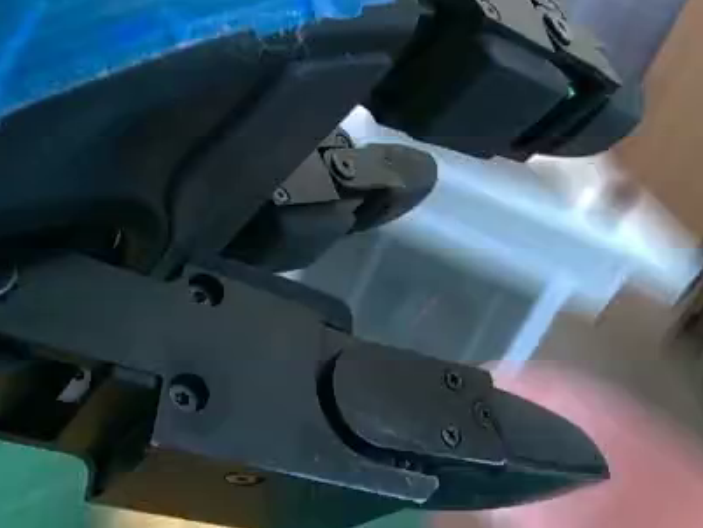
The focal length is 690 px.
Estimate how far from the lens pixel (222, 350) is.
The depth is 7.8 cm.
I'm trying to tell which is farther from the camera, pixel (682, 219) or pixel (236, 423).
That would be pixel (682, 219).
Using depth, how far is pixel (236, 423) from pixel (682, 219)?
That's roughly 366.1 cm.
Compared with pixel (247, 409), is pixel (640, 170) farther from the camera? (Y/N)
Y
